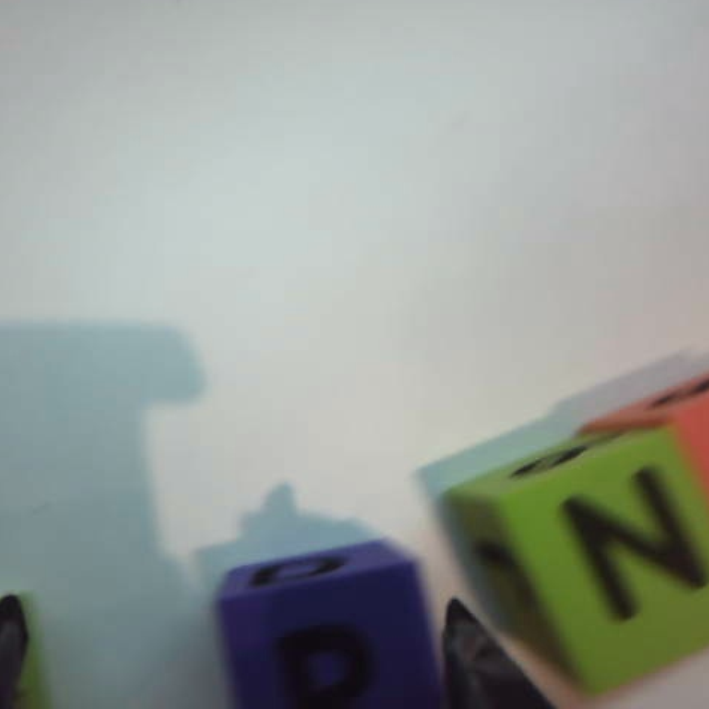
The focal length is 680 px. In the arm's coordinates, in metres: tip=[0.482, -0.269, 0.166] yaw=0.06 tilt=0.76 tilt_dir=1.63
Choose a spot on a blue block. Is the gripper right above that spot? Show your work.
Blue block: at (325, 627)
Going straight down, the gripper lands at: (255, 584)
Gap right in the picture ≈ 0.016 m
Gap up in the picture ≈ -0.009 m
Picture right, in the arm's axes = (cos(yaw), sin(yaw)) = (cos(0.06), sin(0.06)) = (0.998, 0.060)
Picture up, in the arm's axes = (-sin(yaw), cos(yaw)) = (-0.060, 0.998)
Move = gap right × picture right + gap up × picture up = 0.016 × (0.998, 0.060) + (-0.009) × (-0.060, 0.998) = (0.017, -0.008) m
New position = tip + move = (0.482, -0.269) + (0.017, -0.008) = (0.499, -0.277) m
Distance to move = √(0.017² + (-0.008)²) = 0.019 m
Lined up (within 0.02 m)? 0.019 < 0.02, so yes
